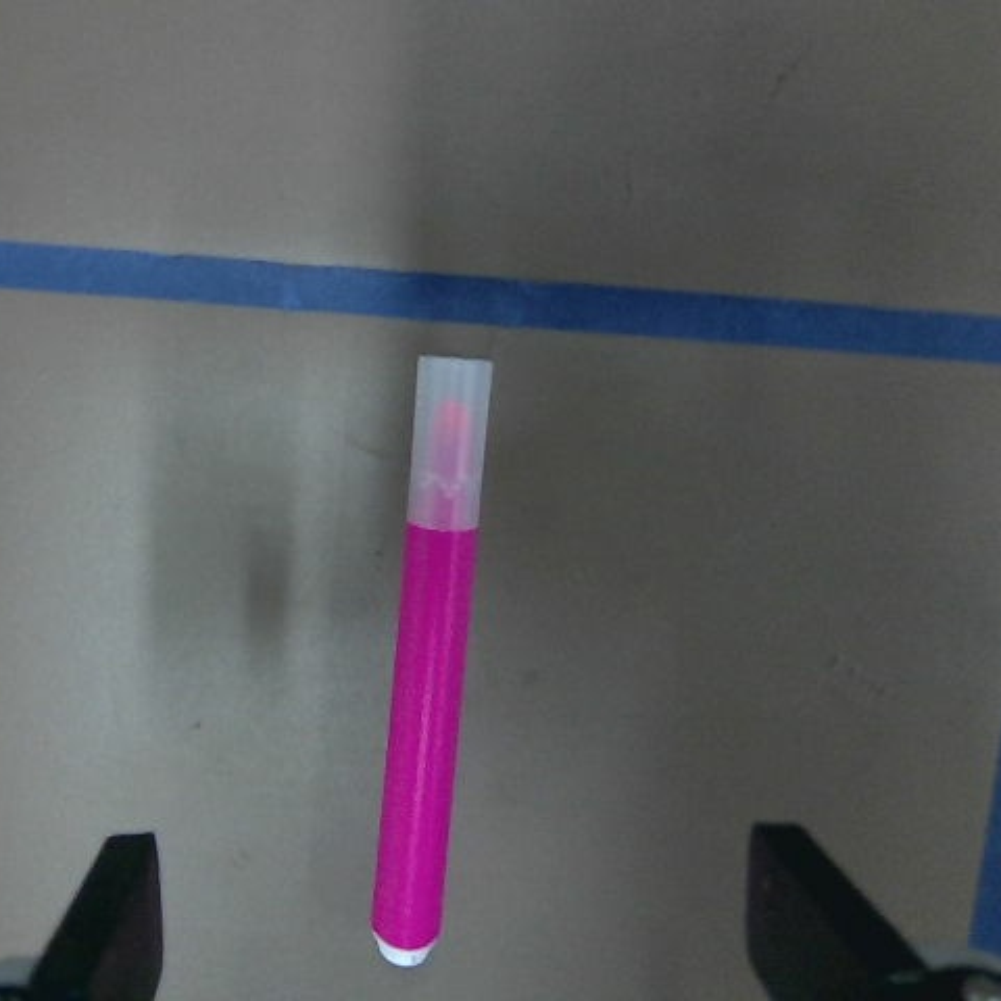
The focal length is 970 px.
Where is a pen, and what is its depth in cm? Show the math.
Position in the image: (432, 749)
Opposite edges: (394, 659), (467, 665)
Span in the image = sqrt((467 - 394)^2 + (665 - 659)^2) = 73 px
Actual span ≈ 1.6 cm
Distance from the camera = focal length * actual span / span in the image = 970 * 1.6 / 73 = 21.3 cm
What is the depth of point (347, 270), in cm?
20.6
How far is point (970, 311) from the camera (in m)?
0.205
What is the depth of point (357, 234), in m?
0.206
